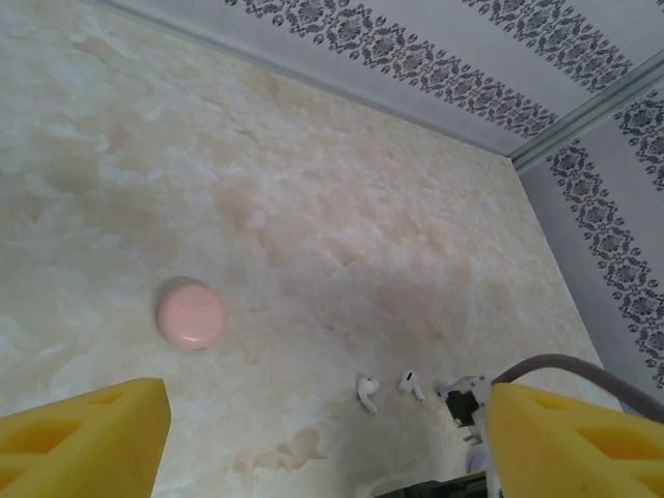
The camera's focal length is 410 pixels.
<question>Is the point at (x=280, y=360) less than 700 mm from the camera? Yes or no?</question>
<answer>Yes.</answer>
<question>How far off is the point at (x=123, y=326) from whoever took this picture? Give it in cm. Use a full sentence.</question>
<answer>The point at (x=123, y=326) appears at a camera distance of 28.7 cm.</answer>
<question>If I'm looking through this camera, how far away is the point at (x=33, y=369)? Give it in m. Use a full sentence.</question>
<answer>From the lens, the point at (x=33, y=369) is about 0.247 m away.</answer>
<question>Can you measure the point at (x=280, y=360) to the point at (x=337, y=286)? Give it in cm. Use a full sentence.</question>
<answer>distance from the point at (x=280, y=360) to the point at (x=337, y=286) is roughly 10.4 cm</answer>
